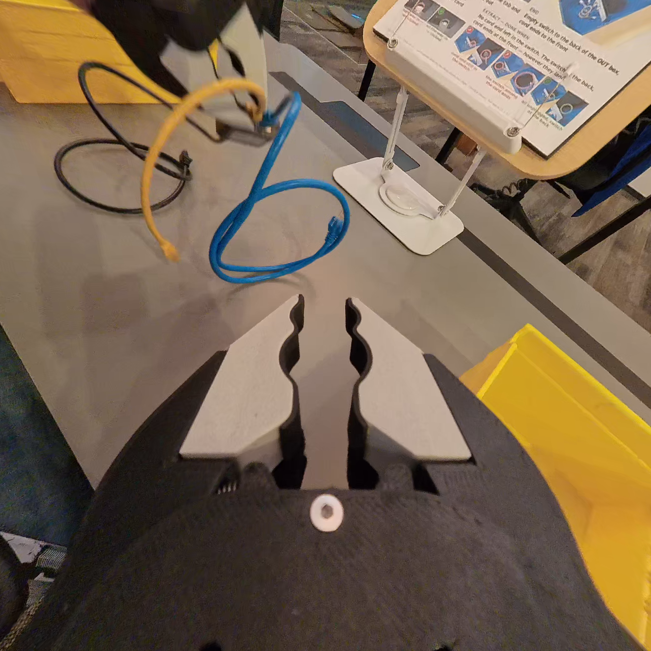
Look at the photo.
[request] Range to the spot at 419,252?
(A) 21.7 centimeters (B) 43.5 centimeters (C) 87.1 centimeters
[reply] (B) 43.5 centimeters
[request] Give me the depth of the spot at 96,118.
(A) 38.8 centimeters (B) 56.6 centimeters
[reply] (A) 38.8 centimeters
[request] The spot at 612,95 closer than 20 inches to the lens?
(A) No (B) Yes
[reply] (B) Yes
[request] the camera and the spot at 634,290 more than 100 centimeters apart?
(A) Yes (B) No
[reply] (A) Yes
